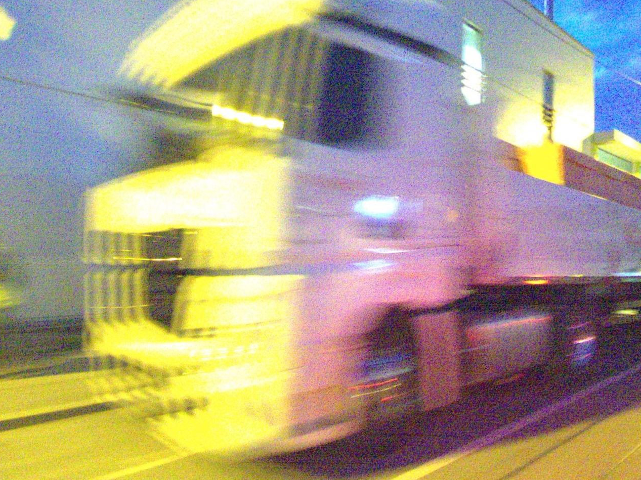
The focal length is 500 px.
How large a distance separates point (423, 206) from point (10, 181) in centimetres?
676

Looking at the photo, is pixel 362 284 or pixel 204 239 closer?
pixel 204 239

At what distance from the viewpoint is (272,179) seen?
323 cm

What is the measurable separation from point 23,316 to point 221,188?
636 centimetres

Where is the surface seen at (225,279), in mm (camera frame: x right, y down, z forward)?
(-617, 248, 3221)

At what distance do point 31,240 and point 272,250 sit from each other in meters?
6.44

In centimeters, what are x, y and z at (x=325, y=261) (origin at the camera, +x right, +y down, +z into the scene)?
(3, 15, 348)

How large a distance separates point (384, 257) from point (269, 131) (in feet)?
4.37

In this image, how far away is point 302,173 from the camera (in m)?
3.33

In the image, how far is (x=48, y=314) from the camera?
8008 mm

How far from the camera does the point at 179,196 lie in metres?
3.53

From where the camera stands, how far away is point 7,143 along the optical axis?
7569 mm

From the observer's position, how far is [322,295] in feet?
11.1

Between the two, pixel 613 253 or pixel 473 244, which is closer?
pixel 473 244

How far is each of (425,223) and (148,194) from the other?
7.39 ft

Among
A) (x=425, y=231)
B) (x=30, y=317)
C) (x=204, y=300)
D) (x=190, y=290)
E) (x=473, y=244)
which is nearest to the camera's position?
(x=204, y=300)

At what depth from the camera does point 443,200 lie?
4374 mm

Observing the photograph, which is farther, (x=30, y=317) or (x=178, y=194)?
(x=30, y=317)

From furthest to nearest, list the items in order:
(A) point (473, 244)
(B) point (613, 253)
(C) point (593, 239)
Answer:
(B) point (613, 253) → (C) point (593, 239) → (A) point (473, 244)

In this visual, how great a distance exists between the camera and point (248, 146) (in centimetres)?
312

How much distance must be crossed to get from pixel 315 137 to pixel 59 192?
6550 millimetres

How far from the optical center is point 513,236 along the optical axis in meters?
5.09

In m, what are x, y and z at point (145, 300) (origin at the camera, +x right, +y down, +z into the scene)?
(-1.41, 0.48, 3.92)
